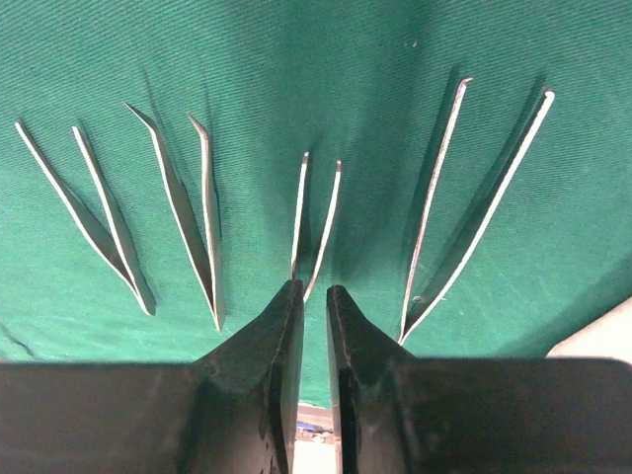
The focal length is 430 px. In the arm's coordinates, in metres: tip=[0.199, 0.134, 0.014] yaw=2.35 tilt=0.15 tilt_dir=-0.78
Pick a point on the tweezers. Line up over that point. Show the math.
Tweezers: pixel (110, 242)
Where the gripper would land: (315, 282)
Error right in the image ~ -0.073 m
Error up in the image ~ 0.012 m
Image right, in the arm's axes = (cos(yaw), sin(yaw)) = (cos(2.35), sin(2.35)) = (-0.703, 0.711)
Image up, in the arm's axes = (-sin(yaw), cos(yaw)) = (-0.711, -0.703)
Move = error right * image right + error up * image up = -0.073 * (-0.703, 0.711) + 0.012 * (-0.711, -0.703) = (0.043, -0.060) m
New position = tip + move = (0.199, 0.134) + (0.043, -0.060) = (0.242, 0.074) m
Length of the move = sqrt(0.043**2 + (-0.060)**2) = 0.074 m
Already lined up (within 0.02 m)? 0.074 >= 0.02, so no
